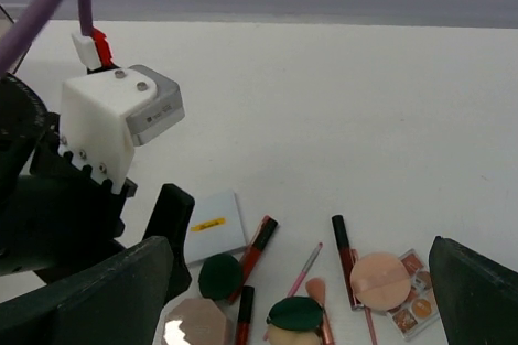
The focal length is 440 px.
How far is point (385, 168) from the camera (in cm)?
51.5
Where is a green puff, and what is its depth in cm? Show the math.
Position in the image: (297, 313)
Edge pixels: (269, 314), (322, 314)
Size in the image = 322 − 269 = 53 px
Real size ≈ 5.1 cm
Depth = focal length × real size / size in the image = 440 × 5.1 / 53 = 42.3 cm
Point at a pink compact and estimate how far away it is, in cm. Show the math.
Position in the image: (380, 280)
Edge pixels: (367, 255), (393, 307)
Size in the image = √((393 − 367)² + (307 − 255)²) = 58 px
Real size ≈ 5.7 cm
Depth = focal length × real size / size in the image = 440 × 5.7 / 58 = 43.2 cm
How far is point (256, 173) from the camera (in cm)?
53.0
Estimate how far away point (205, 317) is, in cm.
42.7
